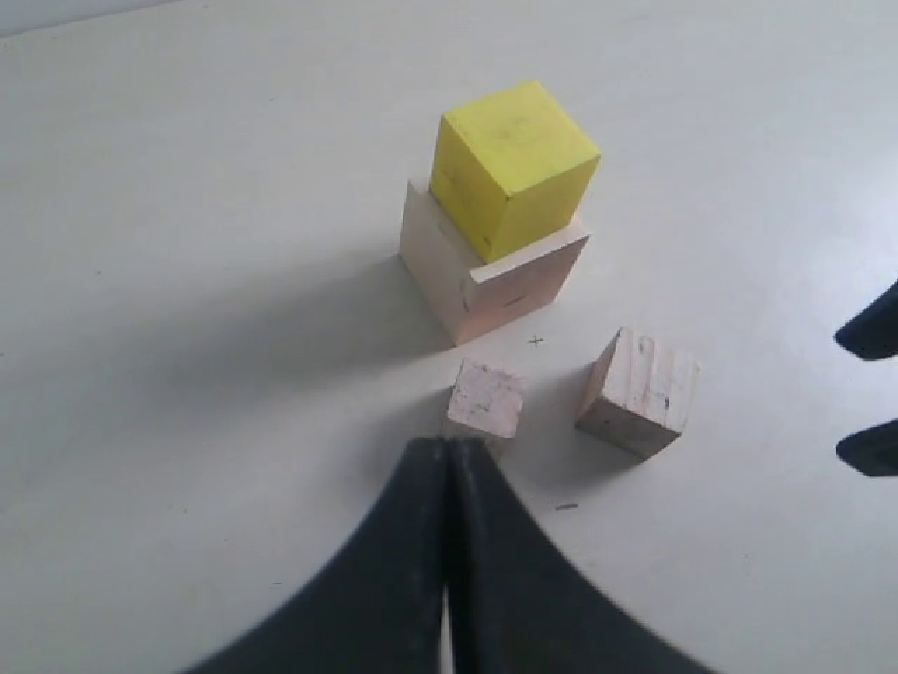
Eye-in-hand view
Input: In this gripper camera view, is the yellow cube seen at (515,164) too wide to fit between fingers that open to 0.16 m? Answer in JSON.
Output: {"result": false}
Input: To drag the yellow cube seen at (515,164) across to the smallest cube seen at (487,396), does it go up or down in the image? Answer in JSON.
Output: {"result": "down"}
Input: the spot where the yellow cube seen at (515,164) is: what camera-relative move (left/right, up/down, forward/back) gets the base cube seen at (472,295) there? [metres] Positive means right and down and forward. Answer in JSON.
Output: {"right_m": 0.019, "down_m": -0.063, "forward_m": -0.047}
